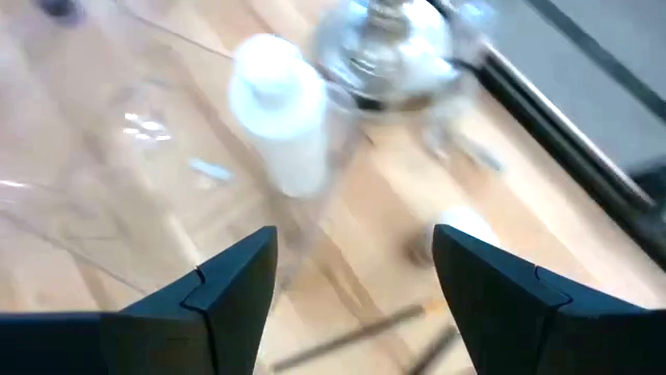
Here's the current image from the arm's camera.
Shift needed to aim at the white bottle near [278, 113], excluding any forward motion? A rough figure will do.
4 centimetres to the left and 3 centimetres up.

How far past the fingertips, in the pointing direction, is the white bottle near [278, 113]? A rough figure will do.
7 centimetres.

